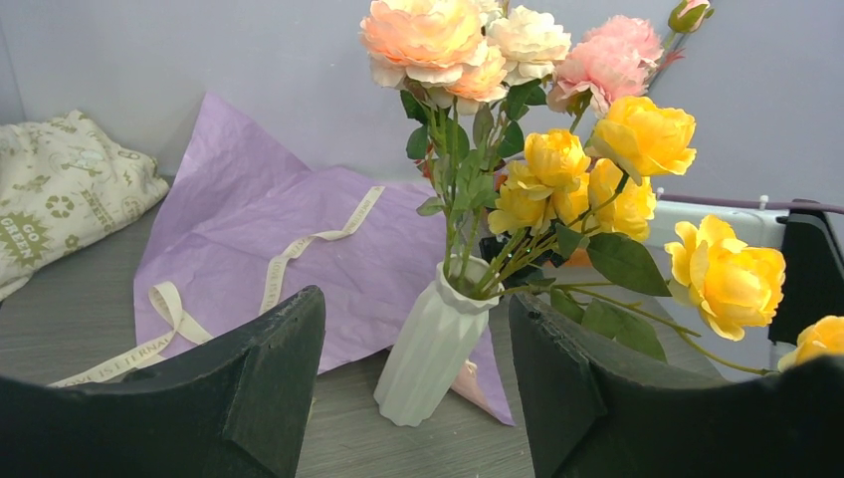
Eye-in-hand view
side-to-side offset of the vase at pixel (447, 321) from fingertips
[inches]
right by 1.1 in
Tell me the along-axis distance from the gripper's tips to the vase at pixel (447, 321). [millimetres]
about 129 mm
